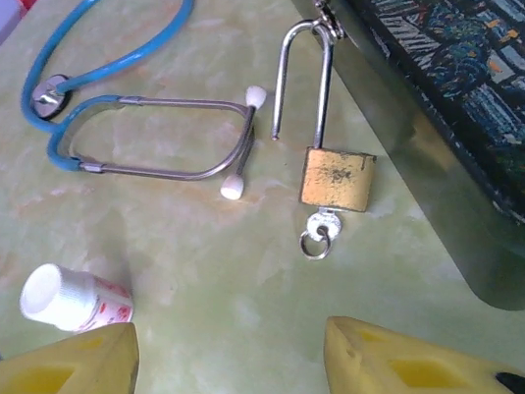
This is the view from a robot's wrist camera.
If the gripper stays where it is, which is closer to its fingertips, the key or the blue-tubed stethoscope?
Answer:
the key
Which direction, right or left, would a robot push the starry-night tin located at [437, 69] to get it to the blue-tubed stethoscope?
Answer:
left
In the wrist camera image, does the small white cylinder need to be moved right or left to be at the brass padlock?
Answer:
right
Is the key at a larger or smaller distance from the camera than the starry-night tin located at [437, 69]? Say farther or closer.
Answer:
farther
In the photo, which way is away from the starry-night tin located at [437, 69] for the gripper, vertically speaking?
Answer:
down
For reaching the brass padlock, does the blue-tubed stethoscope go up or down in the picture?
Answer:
down
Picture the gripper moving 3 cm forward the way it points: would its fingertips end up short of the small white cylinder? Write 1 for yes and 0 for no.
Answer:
1
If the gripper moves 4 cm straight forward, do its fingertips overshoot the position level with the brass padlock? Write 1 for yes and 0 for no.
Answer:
0
